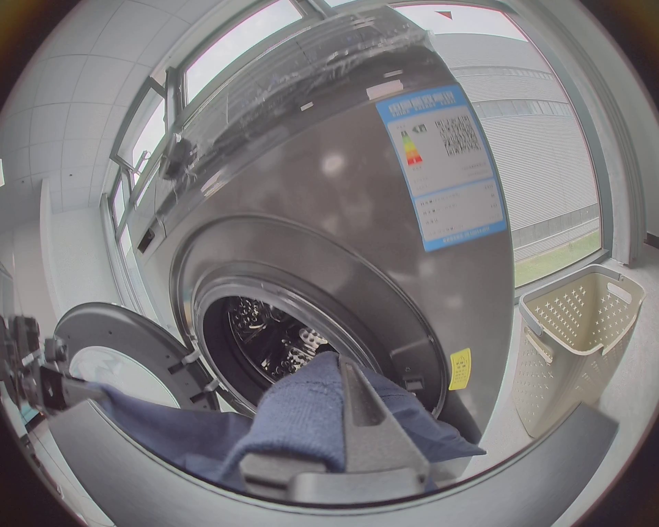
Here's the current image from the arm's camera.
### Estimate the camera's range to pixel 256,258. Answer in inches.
The camera is 6.8in from pixel 256,258.

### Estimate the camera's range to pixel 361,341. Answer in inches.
The camera is 6.3in from pixel 361,341.

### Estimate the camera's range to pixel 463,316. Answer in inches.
The camera is 4.6in from pixel 463,316.

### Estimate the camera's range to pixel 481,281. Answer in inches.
The camera is 4.2in from pixel 481,281.

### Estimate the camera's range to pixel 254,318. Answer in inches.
The camera is 21.4in from pixel 254,318.

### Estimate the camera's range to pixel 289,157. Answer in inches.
The camera is 4.9in from pixel 289,157.

